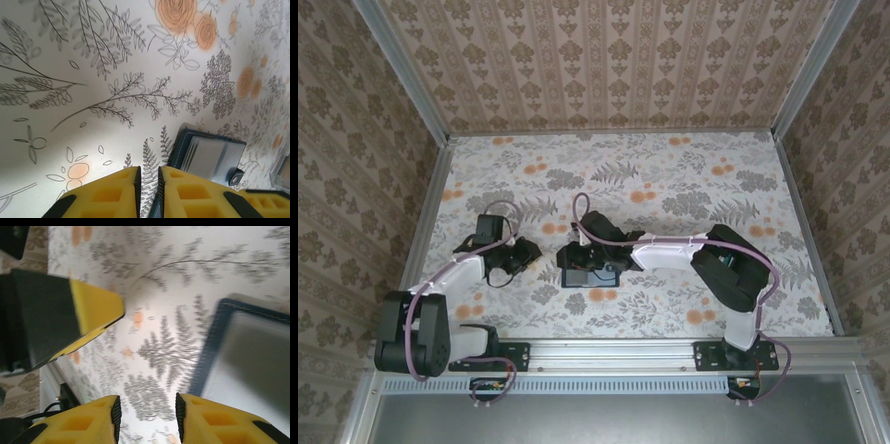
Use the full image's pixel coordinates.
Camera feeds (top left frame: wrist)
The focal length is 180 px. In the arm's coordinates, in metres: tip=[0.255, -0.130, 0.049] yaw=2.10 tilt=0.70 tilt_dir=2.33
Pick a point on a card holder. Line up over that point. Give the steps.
Card holder: at (210, 156)
Spot straight below the gripper: (115, 147)
Gap right in the picture ≈ 0.105 m
Gap up in the picture ≈ -0.045 m
Picture right, in the arm's axes = (cos(yaw), sin(yaw)) = (cos(2.10), sin(2.10)) = (-0.505, 0.863)
Picture up, in the arm's axes = (-sin(yaw), cos(yaw)) = (-0.863, -0.505)
Move = gap right × picture right + gap up × picture up = 0.105 × (-0.505, 0.863) + (-0.045) × (-0.863, -0.505) = (-0.014, 0.113) m
Target = tip + move = (0.255, -0.130) + (-0.014, 0.113) = (0.241, -0.017) m
Length of the move = √((-0.014)² + 0.113²) = 0.114 m
Lined up before moving (within 0.02 m)? 0.114 ≥ 0.02, so no
